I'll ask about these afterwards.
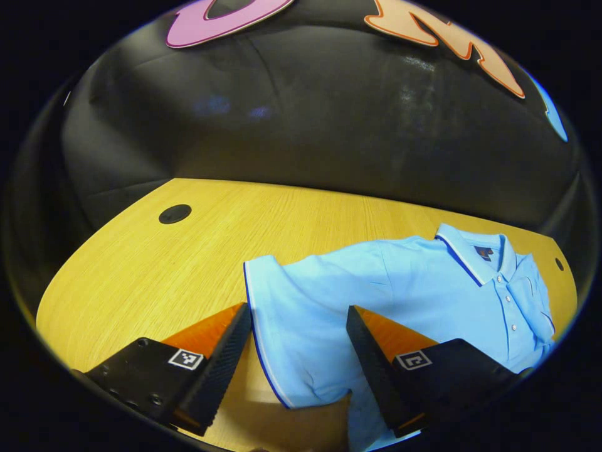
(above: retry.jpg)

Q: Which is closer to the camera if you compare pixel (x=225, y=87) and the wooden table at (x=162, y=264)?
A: the wooden table at (x=162, y=264)
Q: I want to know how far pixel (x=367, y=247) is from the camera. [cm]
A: 19.0 cm
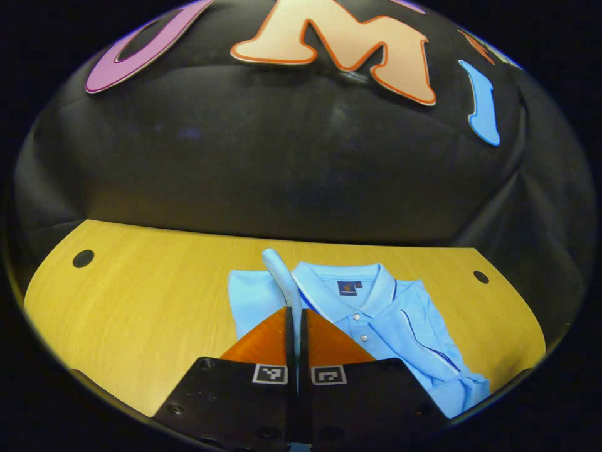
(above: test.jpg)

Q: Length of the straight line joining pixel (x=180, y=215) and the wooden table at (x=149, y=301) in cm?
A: 16.6 cm
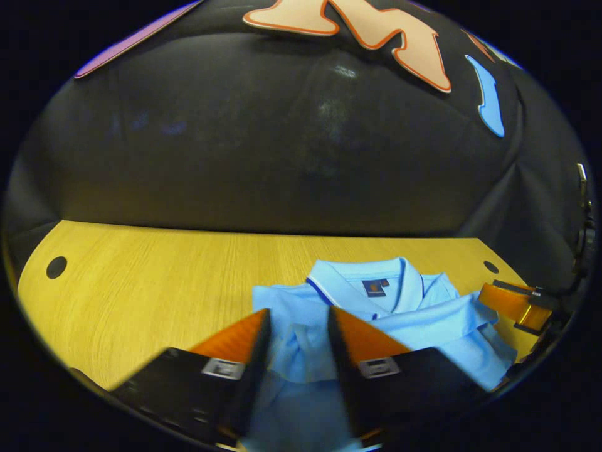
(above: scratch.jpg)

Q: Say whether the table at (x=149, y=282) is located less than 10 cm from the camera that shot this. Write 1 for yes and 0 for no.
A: 0
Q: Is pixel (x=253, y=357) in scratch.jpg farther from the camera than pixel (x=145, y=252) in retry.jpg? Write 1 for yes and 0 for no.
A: 0
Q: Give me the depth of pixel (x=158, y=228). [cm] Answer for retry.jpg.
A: 20.6 cm
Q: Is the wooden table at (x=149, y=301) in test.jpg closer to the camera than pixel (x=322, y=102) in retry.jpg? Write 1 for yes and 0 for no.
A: 1
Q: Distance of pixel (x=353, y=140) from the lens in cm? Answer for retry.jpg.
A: 24.2 cm
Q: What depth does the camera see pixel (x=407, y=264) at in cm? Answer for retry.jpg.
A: 17.4 cm
